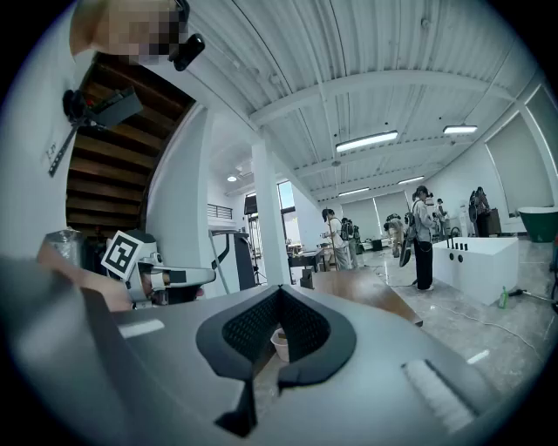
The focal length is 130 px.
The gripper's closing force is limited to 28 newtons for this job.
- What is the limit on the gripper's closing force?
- The closing force is limited to 28 newtons.
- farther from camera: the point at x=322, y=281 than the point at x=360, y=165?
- No.
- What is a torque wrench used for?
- It is used to tighten a bolt or nut to a set torque.
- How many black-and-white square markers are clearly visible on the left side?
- There is one black-and-white square marker.
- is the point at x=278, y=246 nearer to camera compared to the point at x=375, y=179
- Yes.
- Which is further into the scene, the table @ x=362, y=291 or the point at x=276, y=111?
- The point at x=276, y=111.
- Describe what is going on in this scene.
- A wide, fisheye view shows a bright room with a white ribbed ceiling, pale walls and a shiny floor. Dark gripper jaws are at the bottom, a person in a white top is close by on the left, and several people stand further back among tables and equipment.
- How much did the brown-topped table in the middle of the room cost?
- Can't tell from the photo.
